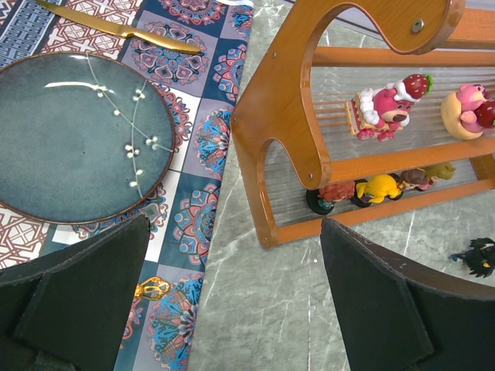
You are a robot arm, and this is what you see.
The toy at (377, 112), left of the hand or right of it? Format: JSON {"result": "right"}
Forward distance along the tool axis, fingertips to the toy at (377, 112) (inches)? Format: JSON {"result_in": 5.8}
